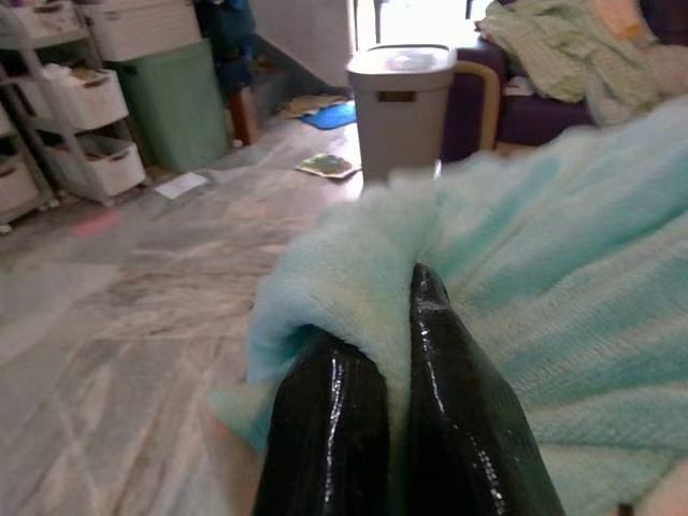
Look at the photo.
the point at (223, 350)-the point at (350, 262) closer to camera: The point at (350, 262)
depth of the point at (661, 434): 7.6 cm
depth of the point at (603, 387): 8.3 cm
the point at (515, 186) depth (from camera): 12.5 cm
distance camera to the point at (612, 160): 12.4 cm
